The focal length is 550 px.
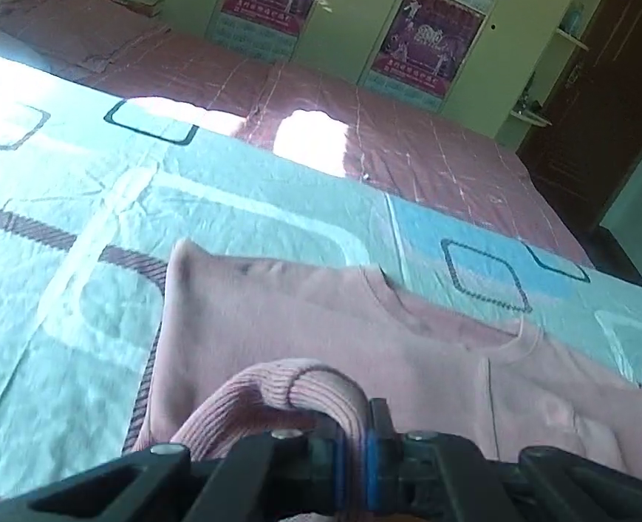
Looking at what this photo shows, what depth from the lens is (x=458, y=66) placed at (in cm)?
246.2

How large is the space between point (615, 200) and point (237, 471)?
387.8 cm

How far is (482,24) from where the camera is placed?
92.25 inches

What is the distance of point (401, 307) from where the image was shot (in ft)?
1.563

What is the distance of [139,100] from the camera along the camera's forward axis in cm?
130.3

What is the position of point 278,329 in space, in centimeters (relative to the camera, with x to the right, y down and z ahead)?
(-3.2, 5.0, 39.9)

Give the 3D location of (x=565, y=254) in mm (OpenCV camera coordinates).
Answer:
(637, -19, 1338)

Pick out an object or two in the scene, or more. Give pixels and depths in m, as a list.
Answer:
- pink quilt (295, 110): 1.482 m
- pink ribbed sweater (369, 339): 0.423 m

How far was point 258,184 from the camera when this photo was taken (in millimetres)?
574

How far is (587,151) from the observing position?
10.369 feet

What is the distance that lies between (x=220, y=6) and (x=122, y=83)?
1207 millimetres

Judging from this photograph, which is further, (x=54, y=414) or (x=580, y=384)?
(x=580, y=384)

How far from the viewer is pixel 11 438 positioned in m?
0.252

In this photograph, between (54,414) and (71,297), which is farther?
(71,297)

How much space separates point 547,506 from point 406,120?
1.859m

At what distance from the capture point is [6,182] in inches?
16.46

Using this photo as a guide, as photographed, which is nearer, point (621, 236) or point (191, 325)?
point (191, 325)

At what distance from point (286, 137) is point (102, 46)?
72.5 cm
